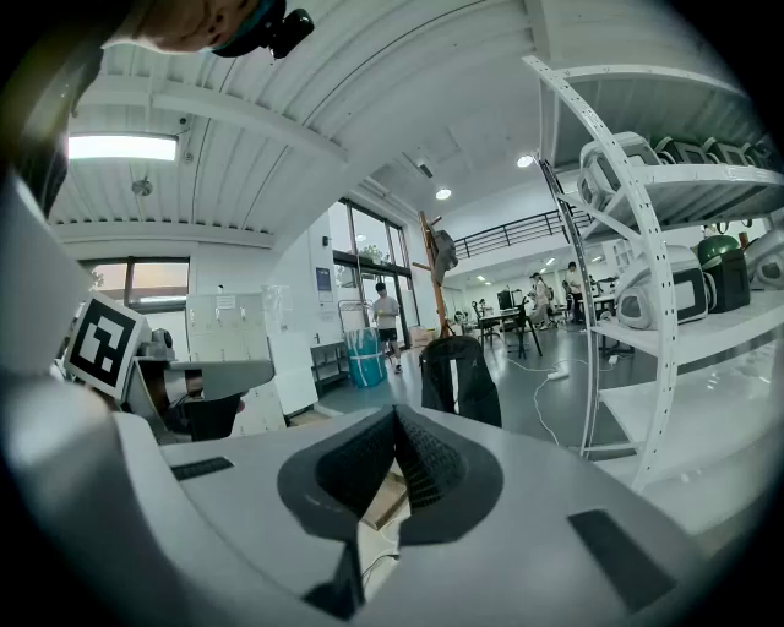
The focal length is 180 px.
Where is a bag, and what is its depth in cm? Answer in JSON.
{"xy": [464, 381], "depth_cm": 65.9}
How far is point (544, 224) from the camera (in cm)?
428.9
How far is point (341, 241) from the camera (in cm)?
404.5
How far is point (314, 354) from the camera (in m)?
2.801
